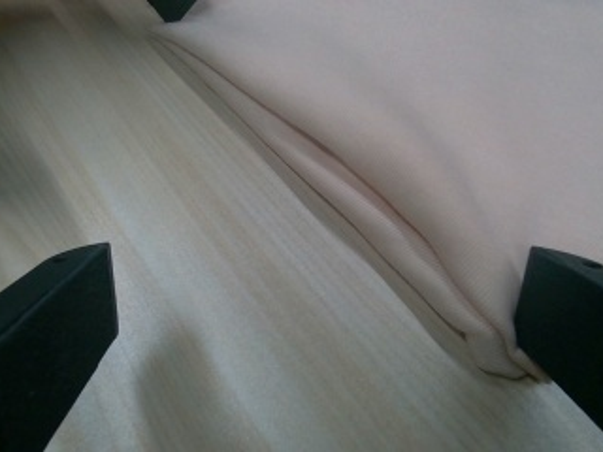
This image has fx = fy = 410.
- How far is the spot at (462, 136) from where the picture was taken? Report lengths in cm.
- I'd estimate 11.3 cm.
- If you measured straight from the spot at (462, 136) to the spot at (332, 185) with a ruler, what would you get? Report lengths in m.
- Approximately 0.038 m.
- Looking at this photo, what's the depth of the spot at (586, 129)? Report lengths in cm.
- It's 11.6 cm away.
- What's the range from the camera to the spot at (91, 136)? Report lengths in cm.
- Maybe 13.6 cm.
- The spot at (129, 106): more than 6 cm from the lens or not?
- Yes.
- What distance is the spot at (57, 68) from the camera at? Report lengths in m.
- Approximately 0.152 m.
